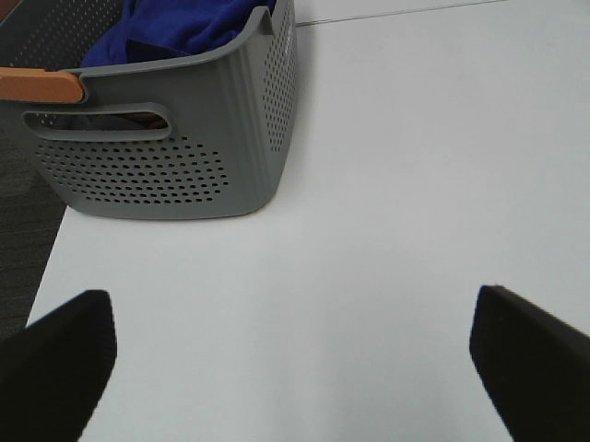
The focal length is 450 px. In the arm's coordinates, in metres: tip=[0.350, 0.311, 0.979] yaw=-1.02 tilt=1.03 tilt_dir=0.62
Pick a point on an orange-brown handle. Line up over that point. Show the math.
Orange-brown handle: at (41, 85)
Spot straight below the gripper: below the image
Offset right in the image ≈ -0.183 m
Offset up in the image ≈ 0.212 m
Image right, in the arm's axes = (cos(yaw), sin(yaw)) = (cos(-1.02), sin(-1.02)) = (0.523, -0.852)
Image up, in the arm's axes = (-sin(yaw), cos(yaw)) = (0.852, 0.523)
Move = offset right · image right + offset up · image up = -0.183 · (0.523, -0.852) + 0.212 · (0.852, 0.523) = (0.085, 0.267) m
New position = tip + move = (0.350, 0.311) + (0.085, 0.267) = (0.435, 0.578) m
Length of the move = √(0.085² + 0.267²) = 0.280 m
Lined up to begin with (within 0.02 m)? 0.280 ≥ 0.02, so no
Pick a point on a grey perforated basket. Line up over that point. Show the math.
Grey perforated basket: at (175, 157)
Spot straight below the gripper: below the image
Offset right in the image ≈ -0.114 m
Offset up in the image ≈ 0.217 m
Image right, in the arm's axes = (cos(yaw), sin(yaw)) = (cos(-1.02), sin(-1.02)) = (0.523, -0.852)
Image up, in the arm's axes = (-sin(yaw), cos(yaw)) = (0.852, 0.523)
Move = offset right · image right + offset up · image up = -0.114 · (0.523, -0.852) + 0.217 · (0.852, 0.523) = (0.125, 0.211) m
New position = tip + move = (0.350, 0.311) + (0.125, 0.211) = (0.475, 0.522) m
Length of the move = √(0.125² + 0.211²) = 0.245 m
Lined up to begin with (within 0.02 m)? 0.245 ≥ 0.02, so no
